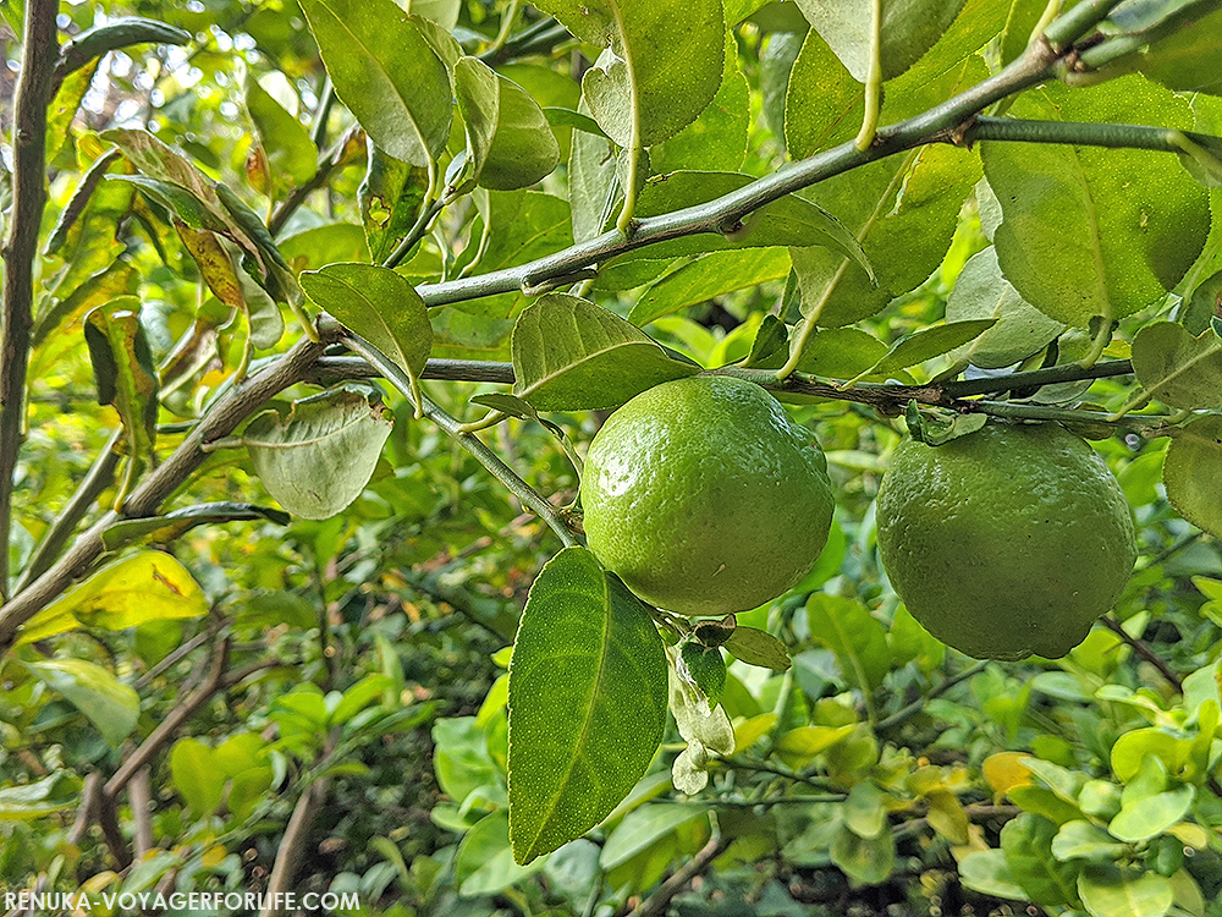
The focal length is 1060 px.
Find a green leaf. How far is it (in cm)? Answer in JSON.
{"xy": [579, 702], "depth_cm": 18.9}
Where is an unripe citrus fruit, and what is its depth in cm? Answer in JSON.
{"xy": [706, 495], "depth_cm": 20.6}
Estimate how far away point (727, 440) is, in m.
0.210
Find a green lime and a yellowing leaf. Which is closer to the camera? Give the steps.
Green lime: pixel (1005, 538), depth ≈ 23.3 cm
Yellowing leaf: pixel (124, 598), depth ≈ 35.5 cm
Comparison: 23.3 < 35.5
Closer: green lime
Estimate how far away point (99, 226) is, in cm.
40.1
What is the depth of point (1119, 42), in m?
0.149
